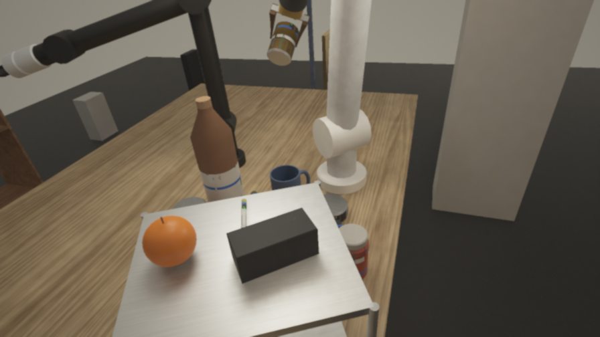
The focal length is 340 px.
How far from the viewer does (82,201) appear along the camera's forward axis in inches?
37.74

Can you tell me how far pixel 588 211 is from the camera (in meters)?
2.06

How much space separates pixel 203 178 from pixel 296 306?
1.488 ft

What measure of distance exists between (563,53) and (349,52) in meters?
1.36

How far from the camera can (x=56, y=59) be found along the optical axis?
828mm

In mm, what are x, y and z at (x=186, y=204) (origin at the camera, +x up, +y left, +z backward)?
(-77, 244, -734)

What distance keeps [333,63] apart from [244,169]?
451 millimetres

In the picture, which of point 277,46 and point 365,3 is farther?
point 277,46

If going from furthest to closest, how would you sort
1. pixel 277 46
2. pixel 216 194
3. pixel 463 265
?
pixel 463 265 > pixel 277 46 > pixel 216 194

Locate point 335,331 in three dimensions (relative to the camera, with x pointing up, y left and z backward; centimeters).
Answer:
(-27.3, -5.9, -57.3)

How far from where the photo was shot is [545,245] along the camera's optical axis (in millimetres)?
1868

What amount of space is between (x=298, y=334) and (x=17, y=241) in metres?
0.74

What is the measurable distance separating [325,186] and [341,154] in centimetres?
10.4

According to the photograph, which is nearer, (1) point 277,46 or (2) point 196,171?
(1) point 277,46

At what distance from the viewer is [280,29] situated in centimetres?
99.9

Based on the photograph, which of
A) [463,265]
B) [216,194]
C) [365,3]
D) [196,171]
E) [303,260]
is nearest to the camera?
[303,260]

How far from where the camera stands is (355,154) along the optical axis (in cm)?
89.3

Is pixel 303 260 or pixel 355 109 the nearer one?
pixel 303 260

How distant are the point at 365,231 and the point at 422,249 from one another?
1427 mm

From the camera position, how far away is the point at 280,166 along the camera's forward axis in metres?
0.83

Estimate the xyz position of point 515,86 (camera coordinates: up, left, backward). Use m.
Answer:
(0.394, -1.037, -1.642)

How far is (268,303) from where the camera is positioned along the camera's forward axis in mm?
390

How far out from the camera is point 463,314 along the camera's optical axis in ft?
5.13
